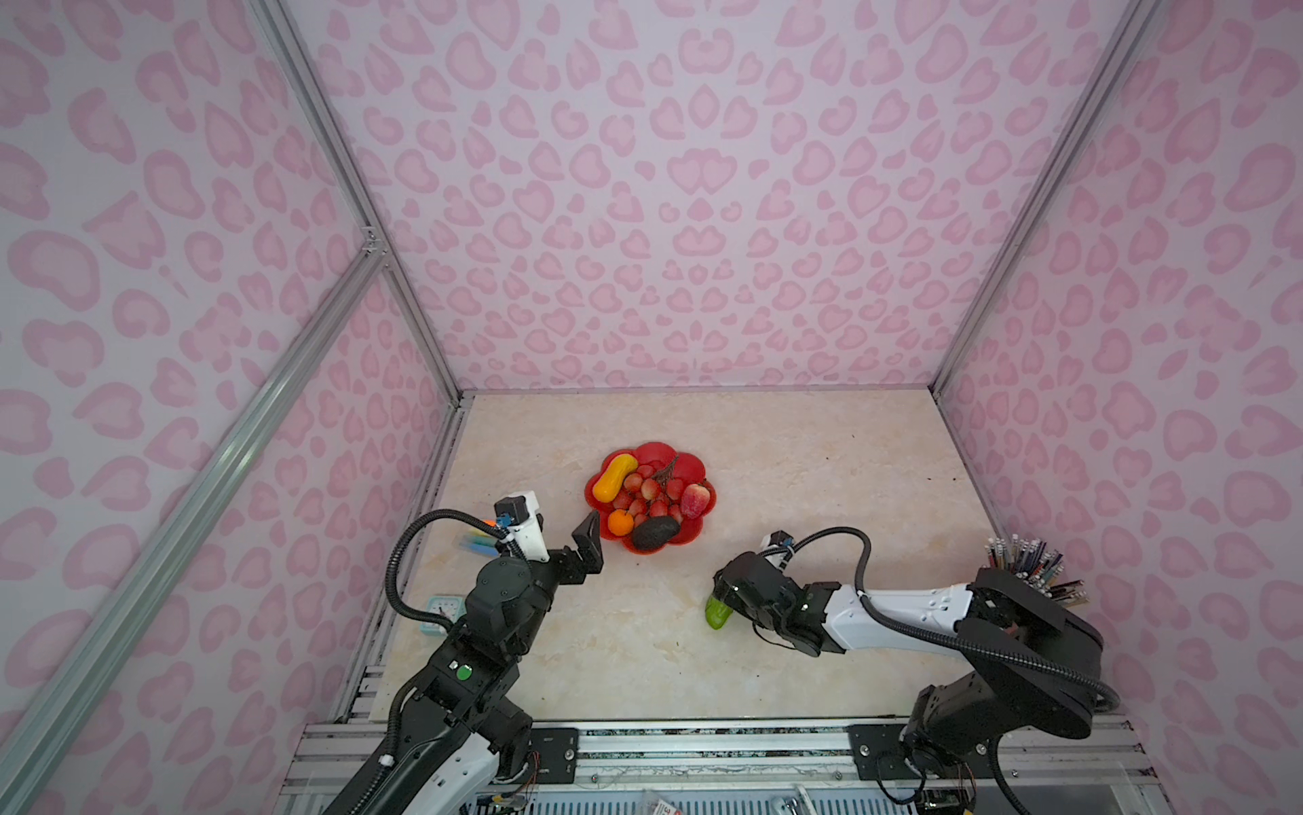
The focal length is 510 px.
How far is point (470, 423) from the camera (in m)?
1.195
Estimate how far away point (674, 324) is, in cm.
113.2
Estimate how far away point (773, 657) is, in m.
0.840
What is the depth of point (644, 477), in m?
0.999
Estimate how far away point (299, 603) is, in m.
0.775
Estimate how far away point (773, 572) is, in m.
0.686
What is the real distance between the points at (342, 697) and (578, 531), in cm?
56.4
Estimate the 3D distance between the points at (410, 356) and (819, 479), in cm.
91.9
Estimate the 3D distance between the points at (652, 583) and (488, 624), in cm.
43.6
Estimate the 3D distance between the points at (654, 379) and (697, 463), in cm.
29.1
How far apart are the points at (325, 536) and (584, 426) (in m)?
0.532
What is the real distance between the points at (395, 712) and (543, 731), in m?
0.324
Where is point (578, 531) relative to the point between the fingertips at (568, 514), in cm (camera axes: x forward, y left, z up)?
-8.6, -3.0, -0.9
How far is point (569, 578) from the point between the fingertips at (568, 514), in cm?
10.7
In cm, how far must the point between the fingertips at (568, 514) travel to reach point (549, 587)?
13.2
